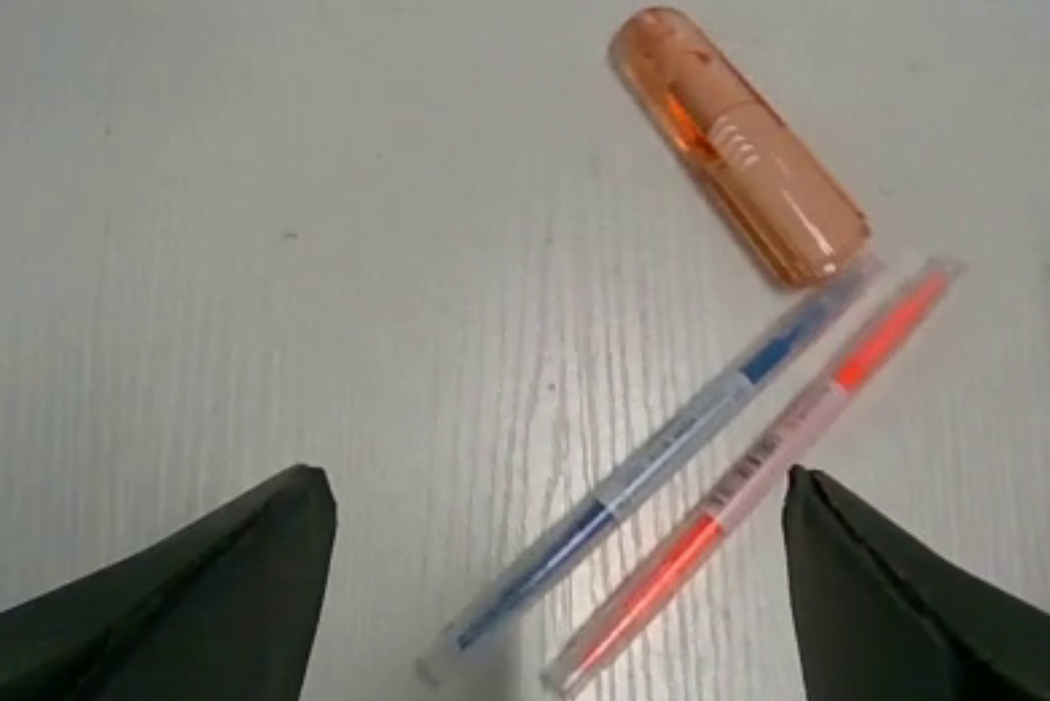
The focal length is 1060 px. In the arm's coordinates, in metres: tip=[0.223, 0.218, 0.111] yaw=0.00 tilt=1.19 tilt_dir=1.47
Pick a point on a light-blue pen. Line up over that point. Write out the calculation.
Light-blue pen: pixel (549, 562)
Spot straight below the gripper: (470, 568)
Offset right in the picture ≈ 0.018 m
Offset up in the picture ≈ 0.002 m
Picture right, in the arm's axes = (cos(yaw), sin(yaw)) = (cos(0.00), sin(0.00)) = (1.000, 0.000)
Picture up, in the arm's axes = (-sin(yaw), cos(yaw)) = (0.000, 1.000)
Move = offset right * picture right + offset up * picture up = 0.018 * (1.000, 0.000) + 0.002 * (0.000, 1.000) = (0.018, 0.002) m
Target = tip + move = (0.223, 0.218) + (0.018, 0.002) = (0.241, 0.220) m
Distance to move = sqrt(0.018^2 + 0.002^2) = 0.018 m
Lined up already (within 0.02 m)? 0.018 < 0.02, so yes
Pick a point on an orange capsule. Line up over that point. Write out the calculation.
Orange capsule: pixel (774, 189)
Spot straight below the gripper: (470, 568)
Offset right in the picture ≈ 0.072 m
Offset up in the picture ≈ 0.096 m
Picture right, in the arm's axes = (cos(yaw), sin(yaw)) = (cos(0.00), sin(0.00)) = (1.000, 0.000)
Picture up, in the arm's axes = (-sin(yaw), cos(yaw)) = (0.000, 1.000)
Move = offset right * picture right + offset up * picture up = 0.072 * (1.000, 0.000) + 0.096 * (0.000, 1.000) = (0.072, 0.096) m
Target = tip + move = (0.223, 0.218) + (0.072, 0.096) = (0.295, 0.314) m
Distance to move = sqrt(0.072^2 + 0.096^2) = 0.120 m
Lined up already (within 0.02 m)? 0.120 >= 0.02, so no
